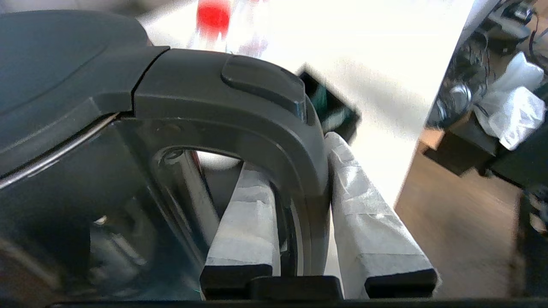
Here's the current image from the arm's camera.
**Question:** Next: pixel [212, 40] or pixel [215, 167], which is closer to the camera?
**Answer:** pixel [212, 40]

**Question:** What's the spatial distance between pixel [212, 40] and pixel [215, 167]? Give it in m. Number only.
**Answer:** 0.173

